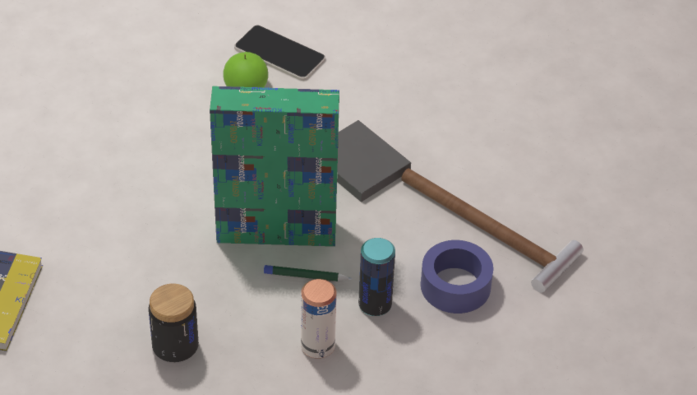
Give me the depth of the phone @ (x=280, y=52). Report lengths in feet. A rough figure will do. about 10 ft
Find the depth of the box @ (x=366, y=161). Report lengths in feet. A rough figure will do. about 9 ft
Looking at this photo, what's the depth of the spot at pixel (x=314, y=97), in feet? A rough figure will do. about 8 ft
Please report the distance between the lens and the spot at pixel (x=247, y=77). Report lengths in feet. A rough figure will do. about 10 ft
So how far away from us is the can @ (x=376, y=276) in this picture, in feet? A rough figure will do. about 8 ft
